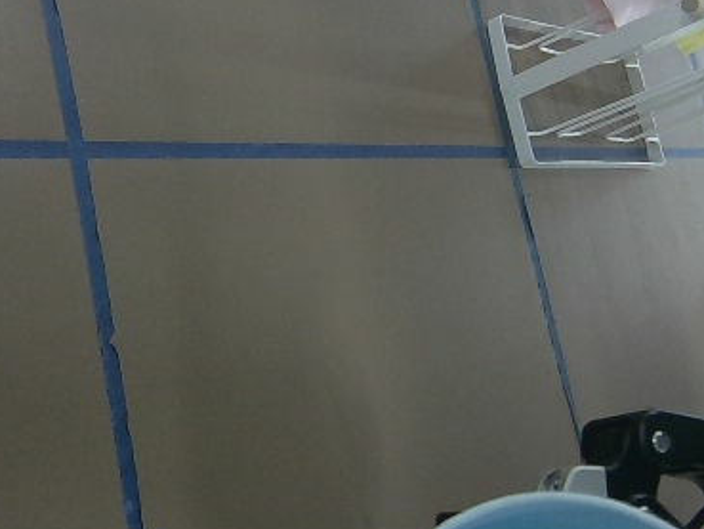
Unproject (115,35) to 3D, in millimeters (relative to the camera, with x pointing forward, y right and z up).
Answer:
(493, -135, 130)

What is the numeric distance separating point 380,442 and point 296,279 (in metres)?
0.118

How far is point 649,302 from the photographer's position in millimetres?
844

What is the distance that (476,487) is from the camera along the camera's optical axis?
623 millimetres

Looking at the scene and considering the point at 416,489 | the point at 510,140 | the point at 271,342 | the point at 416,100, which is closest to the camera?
the point at 271,342

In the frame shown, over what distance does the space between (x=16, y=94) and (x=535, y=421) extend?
443mm

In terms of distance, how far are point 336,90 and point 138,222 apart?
0.196 m

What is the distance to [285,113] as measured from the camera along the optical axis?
0.572 meters

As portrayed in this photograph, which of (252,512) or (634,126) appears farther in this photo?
(634,126)

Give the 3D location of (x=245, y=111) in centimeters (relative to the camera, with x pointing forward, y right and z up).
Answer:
(54.9, -6.7, 9.6)

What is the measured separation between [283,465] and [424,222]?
0.218m

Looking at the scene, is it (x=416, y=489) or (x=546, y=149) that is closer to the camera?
(x=416, y=489)

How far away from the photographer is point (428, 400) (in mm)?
609

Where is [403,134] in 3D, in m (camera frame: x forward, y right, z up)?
(0.650, 0.038, 0.095)

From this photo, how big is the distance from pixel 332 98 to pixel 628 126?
337 millimetres

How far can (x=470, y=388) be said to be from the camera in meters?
0.643

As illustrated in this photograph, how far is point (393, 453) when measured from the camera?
0.577 meters

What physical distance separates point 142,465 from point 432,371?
9.21 inches

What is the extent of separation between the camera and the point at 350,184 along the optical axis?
1.971 ft

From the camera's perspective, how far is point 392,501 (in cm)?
56.7

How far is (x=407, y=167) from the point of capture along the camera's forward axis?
646 mm

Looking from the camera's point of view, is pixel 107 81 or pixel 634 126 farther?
pixel 634 126

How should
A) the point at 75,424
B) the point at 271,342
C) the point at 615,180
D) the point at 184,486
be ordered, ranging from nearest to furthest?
the point at 75,424 < the point at 184,486 < the point at 271,342 < the point at 615,180
